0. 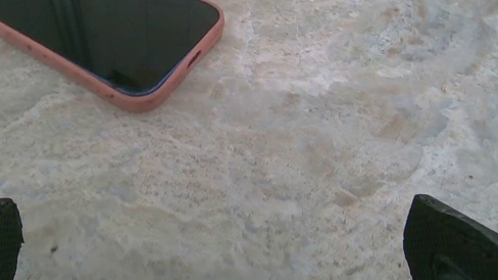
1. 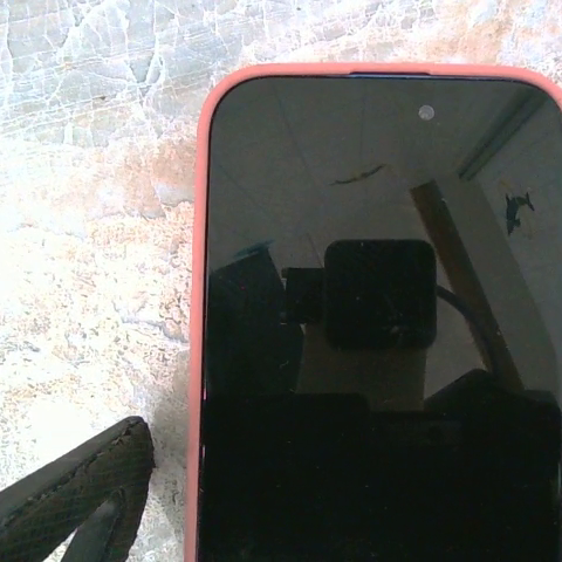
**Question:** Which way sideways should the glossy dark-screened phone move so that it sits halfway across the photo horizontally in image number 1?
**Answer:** left

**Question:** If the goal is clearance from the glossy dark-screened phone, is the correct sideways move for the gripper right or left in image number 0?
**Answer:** right

